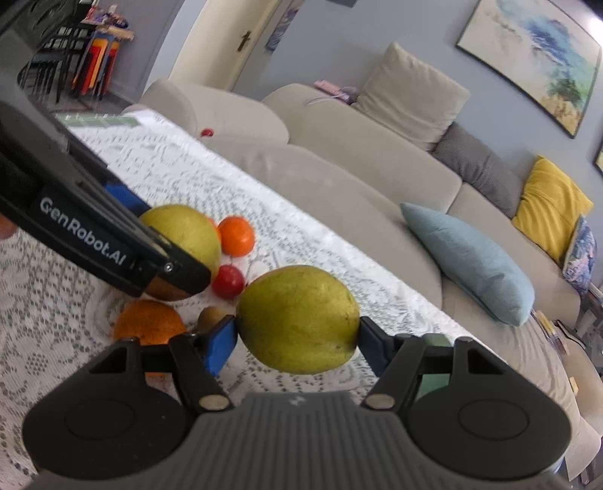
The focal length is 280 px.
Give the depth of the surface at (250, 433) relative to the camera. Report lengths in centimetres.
About 4.4cm from the camera.
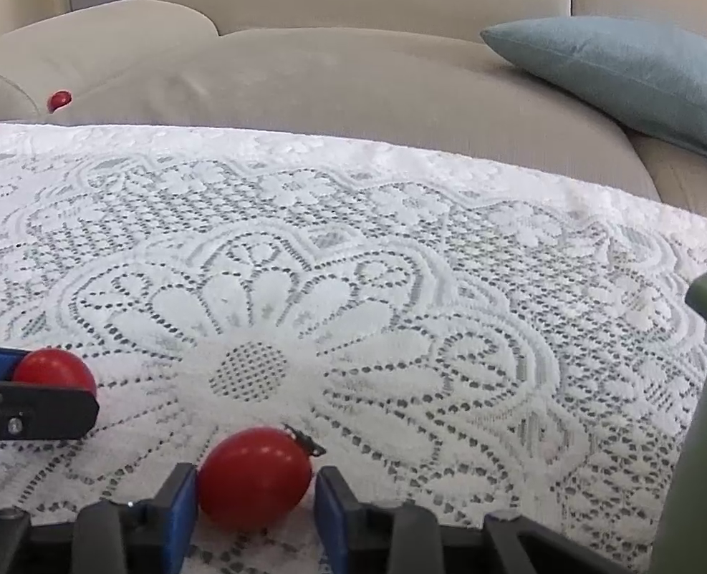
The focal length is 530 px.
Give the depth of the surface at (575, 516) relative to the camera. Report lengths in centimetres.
About 15.9cm from the camera.
